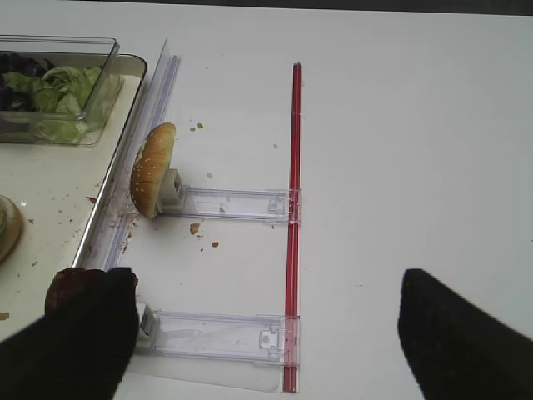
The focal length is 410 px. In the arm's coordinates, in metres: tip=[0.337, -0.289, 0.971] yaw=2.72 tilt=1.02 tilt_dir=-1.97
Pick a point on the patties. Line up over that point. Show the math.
Patties: pixel (65, 287)
Going straight down, the gripper lands: below the image
Gap right in the image ≈ -0.146 m
Gap up in the image ≈ 0.072 m
Image right, in the arm's axes = (cos(yaw), sin(yaw)) = (cos(2.72), sin(2.72)) = (-0.912, 0.409)
Image up, in the arm's axes = (-sin(yaw), cos(yaw)) = (-0.409, -0.912)
Move = gap right × image right + gap up × image up = -0.146 × (-0.912, 0.409) + 0.072 × (-0.409, -0.912) = (0.104, -0.125) m
Goal = tip + move = (0.337, -0.289) + (0.104, -0.125) = (0.441, -0.414) m
Length of the move = √(0.104² + (-0.125)²) = 0.163 m
Lined up before moving (within 0.02 m)? 0.163 ≥ 0.02, so no
